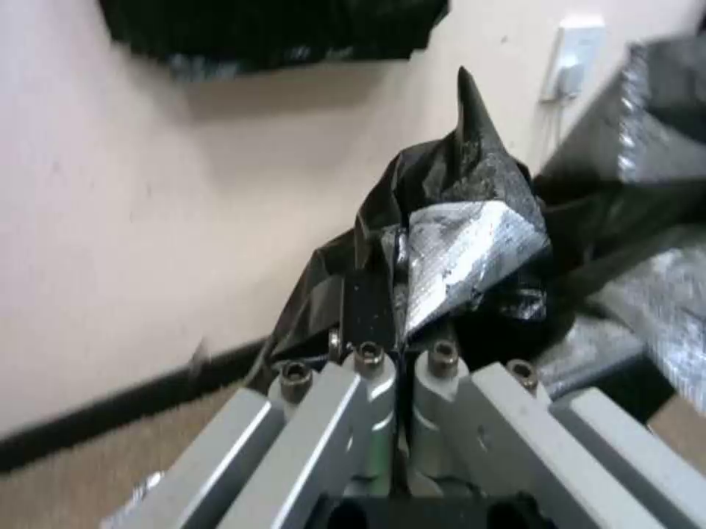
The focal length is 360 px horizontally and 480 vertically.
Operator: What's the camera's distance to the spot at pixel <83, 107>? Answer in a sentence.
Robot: Its depth is about 13.4 inches.
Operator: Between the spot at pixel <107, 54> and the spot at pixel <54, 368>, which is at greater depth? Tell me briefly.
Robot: Looks like the spot at pixel <54, 368>.
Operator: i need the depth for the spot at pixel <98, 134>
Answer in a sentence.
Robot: It's 14.0 inches away.
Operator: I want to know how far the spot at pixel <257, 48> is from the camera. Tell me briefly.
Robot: Roughly 12.6 inches from the viewpoint.
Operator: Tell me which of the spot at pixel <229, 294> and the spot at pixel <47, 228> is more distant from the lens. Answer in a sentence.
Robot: The spot at pixel <229, 294> is deeper.
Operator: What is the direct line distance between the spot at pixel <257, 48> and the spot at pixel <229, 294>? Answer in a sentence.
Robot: They're about 10.8 inches apart.
